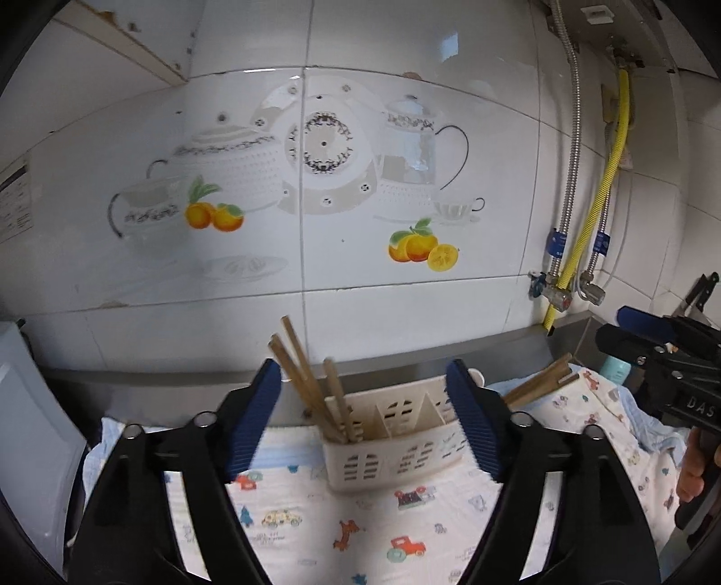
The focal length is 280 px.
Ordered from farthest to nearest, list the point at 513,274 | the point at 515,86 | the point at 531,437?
the point at 513,274 → the point at 515,86 → the point at 531,437

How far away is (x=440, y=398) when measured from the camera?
320 mm

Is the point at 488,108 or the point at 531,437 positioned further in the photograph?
the point at 488,108

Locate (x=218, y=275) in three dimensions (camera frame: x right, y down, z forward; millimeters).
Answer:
(-160, -17, 278)

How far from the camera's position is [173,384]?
11.52 inches

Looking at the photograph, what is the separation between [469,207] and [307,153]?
207 mm

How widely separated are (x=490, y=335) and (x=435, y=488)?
26.6 centimetres

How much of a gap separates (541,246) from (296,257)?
380 mm

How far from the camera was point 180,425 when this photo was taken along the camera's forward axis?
12.42 inches

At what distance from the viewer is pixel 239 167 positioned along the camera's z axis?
23.7 centimetres

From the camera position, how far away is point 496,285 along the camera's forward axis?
15.52 inches

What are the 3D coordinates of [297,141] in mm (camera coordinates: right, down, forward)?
(-65, -148, 243)

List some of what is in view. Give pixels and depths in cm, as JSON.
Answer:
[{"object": "cream slotted caddy", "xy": [397, 446], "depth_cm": 23.8}, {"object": "printed cloth", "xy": [316, 518], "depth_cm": 25.0}, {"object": "tiled wall", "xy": [406, 315], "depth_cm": 36.9}]

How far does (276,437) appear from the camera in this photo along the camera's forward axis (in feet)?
1.124

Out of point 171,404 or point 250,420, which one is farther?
point 171,404

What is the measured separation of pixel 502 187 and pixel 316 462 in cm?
45.6

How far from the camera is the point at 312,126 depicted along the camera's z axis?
23.9 centimetres

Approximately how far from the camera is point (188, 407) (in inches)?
12.05
